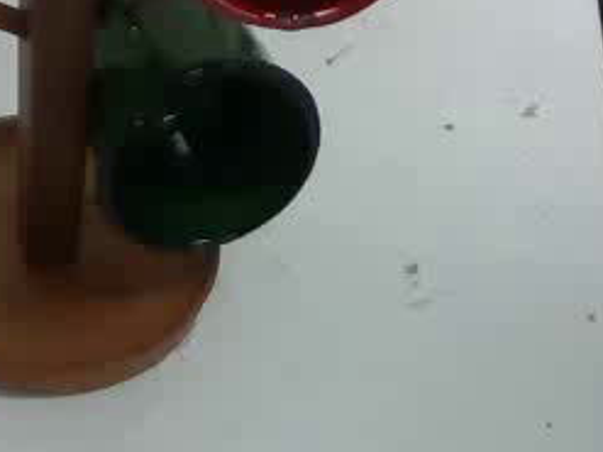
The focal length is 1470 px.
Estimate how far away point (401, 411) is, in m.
0.622
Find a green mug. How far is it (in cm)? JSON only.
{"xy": [206, 133], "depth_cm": 59.4}
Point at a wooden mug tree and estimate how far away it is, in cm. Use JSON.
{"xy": [6, 269], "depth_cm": 62.2}
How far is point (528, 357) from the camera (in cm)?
65.2
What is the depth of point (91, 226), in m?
0.642
